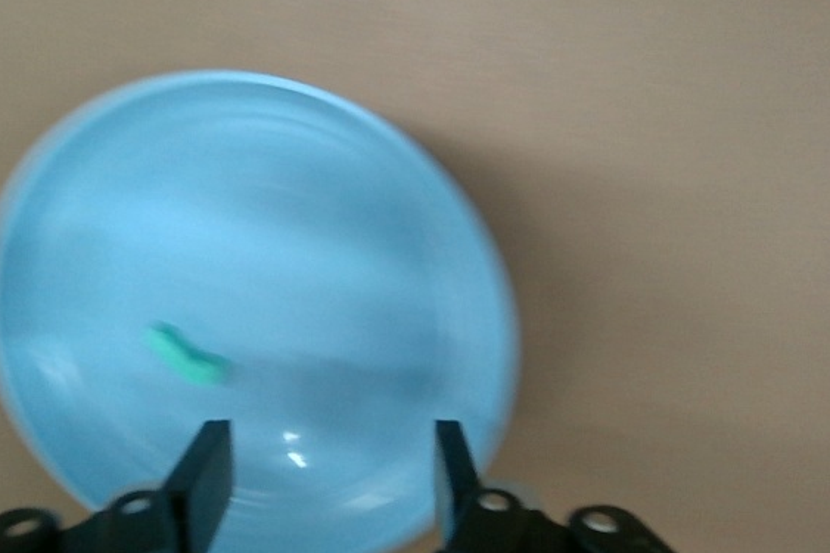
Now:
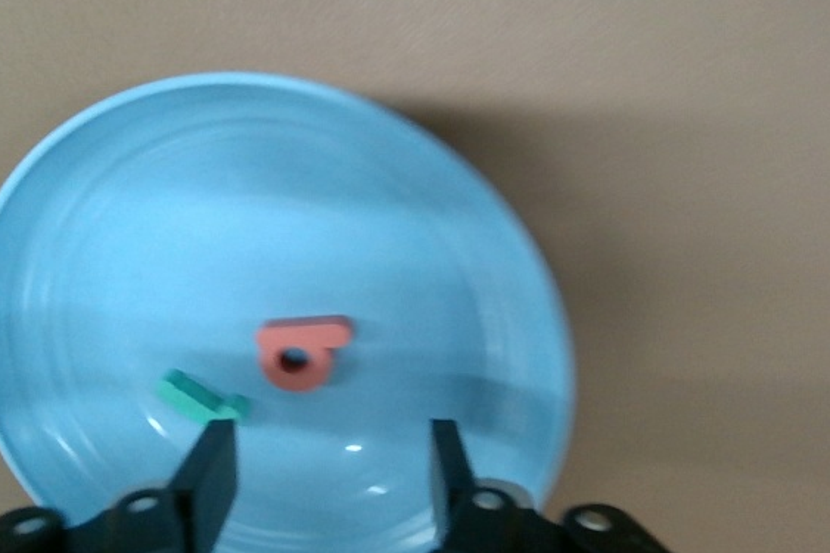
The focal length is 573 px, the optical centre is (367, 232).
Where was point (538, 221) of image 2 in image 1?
[506, 254]
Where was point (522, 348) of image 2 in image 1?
[472, 358]
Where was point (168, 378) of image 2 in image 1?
[157, 327]
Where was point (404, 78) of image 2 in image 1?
[417, 111]
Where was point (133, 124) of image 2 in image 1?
[180, 102]
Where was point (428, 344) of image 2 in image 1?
[393, 340]
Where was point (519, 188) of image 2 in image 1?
[496, 222]
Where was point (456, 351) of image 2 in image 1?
[415, 351]
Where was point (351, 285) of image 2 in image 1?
[337, 277]
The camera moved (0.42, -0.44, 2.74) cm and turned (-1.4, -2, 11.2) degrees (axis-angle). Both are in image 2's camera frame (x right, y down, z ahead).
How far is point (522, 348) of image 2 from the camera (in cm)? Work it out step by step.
Same point in image 1: (472, 358)
Lens distortion: small
With the camera's turn undone = (472, 358) rotated by (1.4, 2, -11.2) degrees = (513, 320)
Disparity in y = 320 − 348 = -28 px
Pixels from centre = 320 − 232 = 88 px
Depth = (focal length × move down − pixels from centre × move ahead) / disparity = (573 × (-0.44) − 88 × 2.74) / (-28) = (-252.12 − 241.12) / (-28) = -493.24 / (-28) = 17.6 cm
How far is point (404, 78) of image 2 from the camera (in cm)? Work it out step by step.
Same point in image 1: (417, 111)
Lens distortion: small
With the camera's turn undone = (417, 111) rotated by (1.4, 2, -11.2) degrees = (411, 87)
Disparity in y = 87 − 78 = 9 px, too small to triangulate
Estimated depth ≈ 17.4 cm
